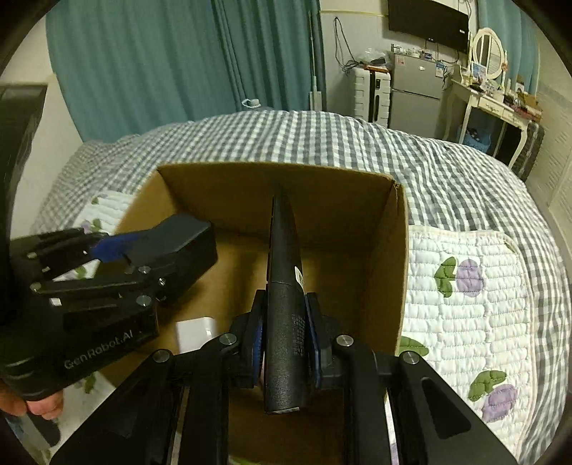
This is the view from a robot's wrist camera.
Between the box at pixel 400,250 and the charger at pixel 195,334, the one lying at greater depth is the charger.
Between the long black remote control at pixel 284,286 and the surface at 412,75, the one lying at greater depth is the surface at 412,75.
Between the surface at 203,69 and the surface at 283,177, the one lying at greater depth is the surface at 203,69.
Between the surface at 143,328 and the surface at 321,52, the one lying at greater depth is the surface at 321,52.
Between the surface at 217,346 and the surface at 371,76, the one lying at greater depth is the surface at 371,76.
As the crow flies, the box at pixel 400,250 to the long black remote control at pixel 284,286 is 70 mm.
